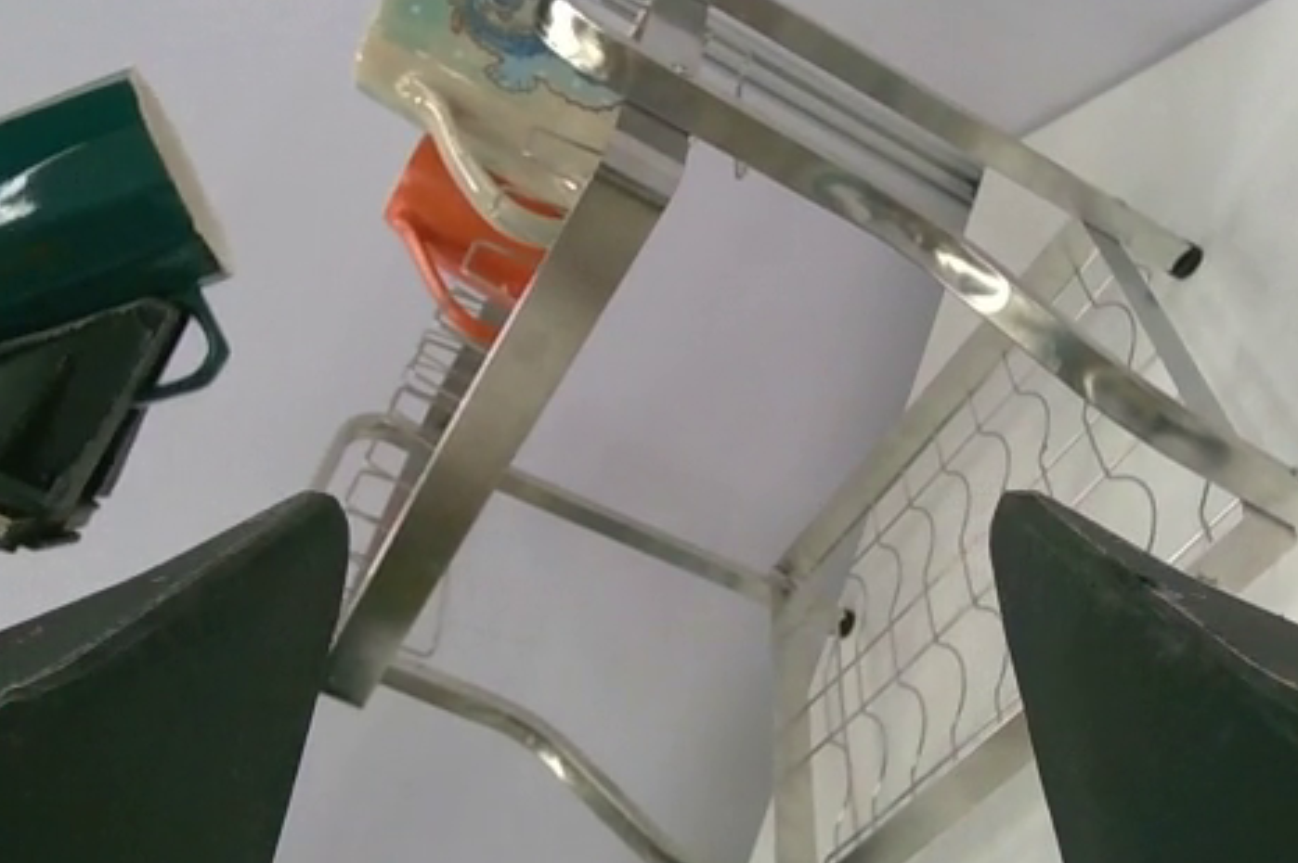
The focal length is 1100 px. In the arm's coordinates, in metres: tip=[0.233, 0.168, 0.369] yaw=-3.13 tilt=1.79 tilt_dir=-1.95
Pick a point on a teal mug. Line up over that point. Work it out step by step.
Teal mug: at (59, 212)
Spot straight below the gripper: right of the picture
Offset right in the picture ≈ -0.129 m
Offset up in the picture ≈ 0.233 m
Picture right, in the arm's axes = (cos(yaw), sin(yaw)) = (cos(-3.13), sin(-3.13)) = (-1.000, -0.012)
Picture up, in the arm's axes = (-sin(yaw), cos(yaw)) = (0.012, -1.000)
Move = offset right × picture right + offset up × picture up = -0.129 × (-1.000, -0.012) + 0.233 × (0.012, -1.000) = (0.132, -0.231) m
Goal = tip + move = (0.233, 0.168) + (0.132, -0.231) = (0.365, -0.063) m
Length of the move = √(0.132² + (-0.231)²) = 0.266 m
Lined up to begin with (within 0.02 m)? 0.266 ≥ 0.02, so no
